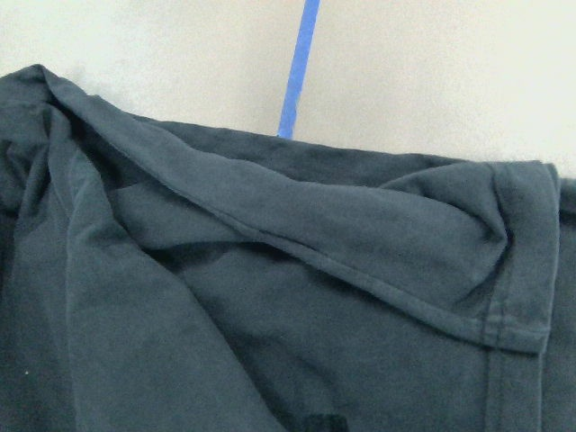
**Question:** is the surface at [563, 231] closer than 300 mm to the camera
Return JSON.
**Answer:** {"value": true}

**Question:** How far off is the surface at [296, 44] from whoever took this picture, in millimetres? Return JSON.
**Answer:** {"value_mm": 265}

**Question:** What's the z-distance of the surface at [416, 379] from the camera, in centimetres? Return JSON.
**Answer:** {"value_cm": 18.8}

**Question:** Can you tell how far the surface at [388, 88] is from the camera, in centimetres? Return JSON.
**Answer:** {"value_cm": 24.1}

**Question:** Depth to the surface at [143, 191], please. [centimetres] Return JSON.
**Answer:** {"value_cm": 23.6}

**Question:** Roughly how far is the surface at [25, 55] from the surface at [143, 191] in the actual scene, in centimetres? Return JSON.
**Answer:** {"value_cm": 19.1}

